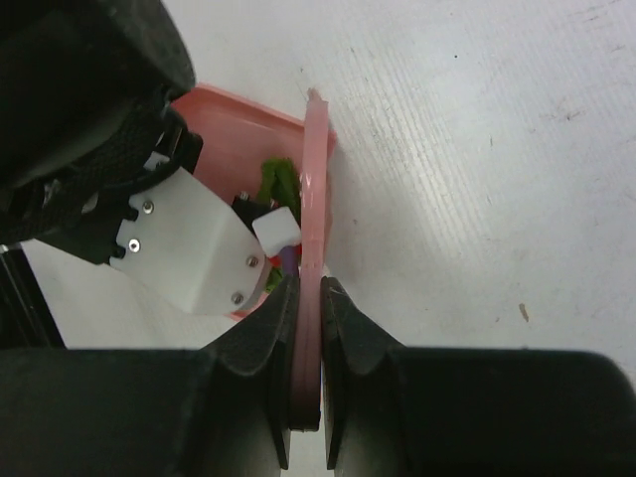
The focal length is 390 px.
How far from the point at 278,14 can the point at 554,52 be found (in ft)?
0.583

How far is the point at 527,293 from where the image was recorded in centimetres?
24.9

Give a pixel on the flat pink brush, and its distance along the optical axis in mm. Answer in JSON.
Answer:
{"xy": [314, 238], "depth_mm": 138}

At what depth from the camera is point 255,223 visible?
17.4 centimetres

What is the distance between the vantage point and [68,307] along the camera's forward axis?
326 millimetres

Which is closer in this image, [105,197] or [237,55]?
[105,197]

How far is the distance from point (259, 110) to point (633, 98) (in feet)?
0.753

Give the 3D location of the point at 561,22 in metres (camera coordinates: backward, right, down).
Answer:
(-0.232, 0.148, -0.129)

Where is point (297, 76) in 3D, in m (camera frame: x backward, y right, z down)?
(-0.268, -0.013, -0.111)

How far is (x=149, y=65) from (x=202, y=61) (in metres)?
0.222

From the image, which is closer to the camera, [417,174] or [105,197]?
[105,197]

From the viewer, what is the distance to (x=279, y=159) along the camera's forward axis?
0.891 feet

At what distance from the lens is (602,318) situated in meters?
0.241

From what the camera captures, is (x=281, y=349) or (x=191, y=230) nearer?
(x=281, y=349)

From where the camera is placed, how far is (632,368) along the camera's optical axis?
24.0 cm

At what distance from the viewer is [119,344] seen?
31.9 centimetres

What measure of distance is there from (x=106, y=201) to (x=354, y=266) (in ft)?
0.518

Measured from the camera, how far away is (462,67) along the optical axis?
246 millimetres
